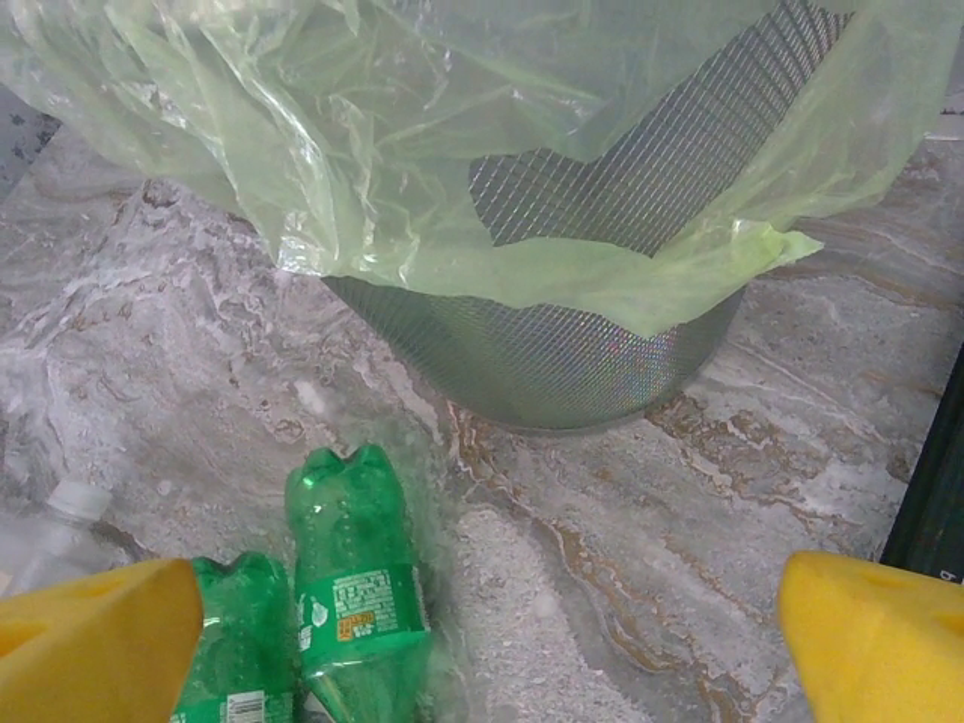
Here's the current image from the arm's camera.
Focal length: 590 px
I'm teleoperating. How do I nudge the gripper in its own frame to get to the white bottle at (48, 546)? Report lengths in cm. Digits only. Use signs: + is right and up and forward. (-29.3, -20.7, 23.4)
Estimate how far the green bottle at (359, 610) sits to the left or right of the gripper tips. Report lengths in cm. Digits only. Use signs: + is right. -5.7
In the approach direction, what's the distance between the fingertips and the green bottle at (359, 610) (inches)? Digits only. 4.8
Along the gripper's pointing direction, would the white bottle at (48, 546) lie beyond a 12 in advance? nope
